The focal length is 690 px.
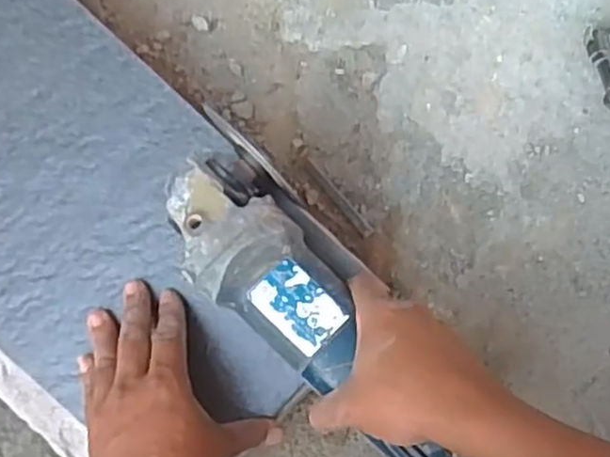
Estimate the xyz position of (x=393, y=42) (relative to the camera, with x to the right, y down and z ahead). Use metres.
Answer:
(0.076, -0.153, 0.577)

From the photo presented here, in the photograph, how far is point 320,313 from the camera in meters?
0.45

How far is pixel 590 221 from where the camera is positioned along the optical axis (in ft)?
1.78

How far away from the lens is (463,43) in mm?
564

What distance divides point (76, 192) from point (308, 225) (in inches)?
6.67

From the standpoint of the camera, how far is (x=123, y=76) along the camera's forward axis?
563mm

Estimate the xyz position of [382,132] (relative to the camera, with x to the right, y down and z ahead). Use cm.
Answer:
(6.9, -8.0, 58.5)

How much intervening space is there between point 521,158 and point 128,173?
304 millimetres

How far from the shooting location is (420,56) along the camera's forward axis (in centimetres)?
57.2

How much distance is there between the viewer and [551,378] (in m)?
0.55

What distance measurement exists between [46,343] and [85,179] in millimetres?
122

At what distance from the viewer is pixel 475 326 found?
0.56 metres

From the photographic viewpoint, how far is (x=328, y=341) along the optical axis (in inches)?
17.52

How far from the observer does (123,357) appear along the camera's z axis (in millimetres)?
489

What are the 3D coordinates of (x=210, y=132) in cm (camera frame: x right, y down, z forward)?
(-6.3, -7.0, 54.4)
